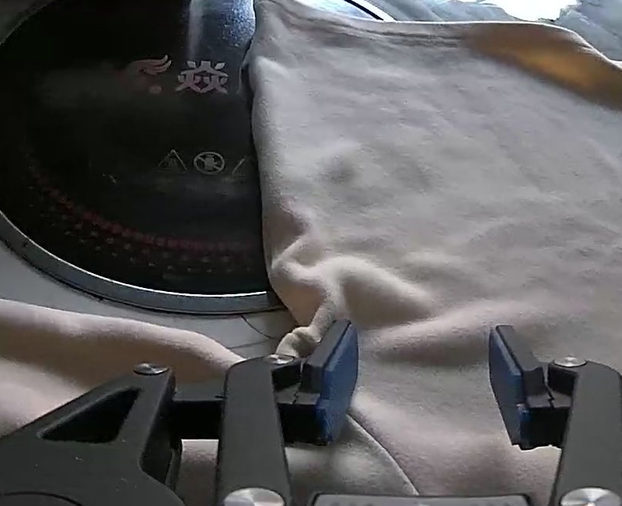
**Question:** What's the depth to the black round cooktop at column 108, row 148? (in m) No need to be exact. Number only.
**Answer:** 0.22

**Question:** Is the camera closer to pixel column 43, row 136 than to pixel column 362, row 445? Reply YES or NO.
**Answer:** NO

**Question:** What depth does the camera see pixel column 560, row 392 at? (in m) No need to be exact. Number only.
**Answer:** 0.10

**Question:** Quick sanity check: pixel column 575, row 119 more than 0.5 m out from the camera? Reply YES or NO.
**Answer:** NO

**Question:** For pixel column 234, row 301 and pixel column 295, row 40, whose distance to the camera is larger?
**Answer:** pixel column 295, row 40

